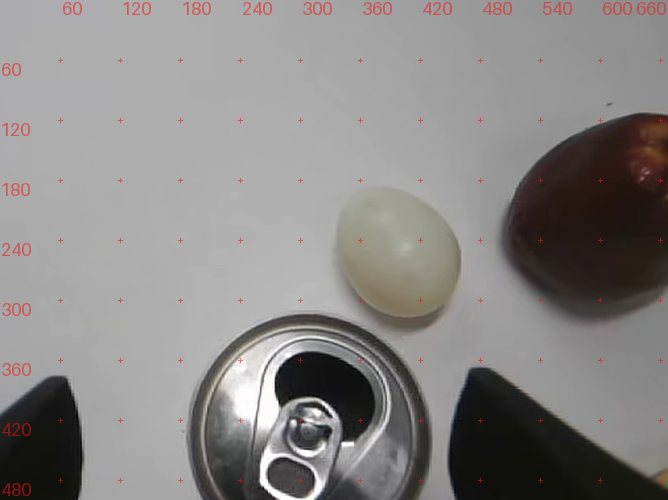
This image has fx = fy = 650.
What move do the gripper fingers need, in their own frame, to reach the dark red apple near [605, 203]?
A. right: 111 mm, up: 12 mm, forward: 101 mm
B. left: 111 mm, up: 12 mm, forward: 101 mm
A
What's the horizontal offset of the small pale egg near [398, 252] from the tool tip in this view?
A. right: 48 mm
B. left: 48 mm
A
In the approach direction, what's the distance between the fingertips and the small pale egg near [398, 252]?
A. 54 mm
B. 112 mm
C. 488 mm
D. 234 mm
B
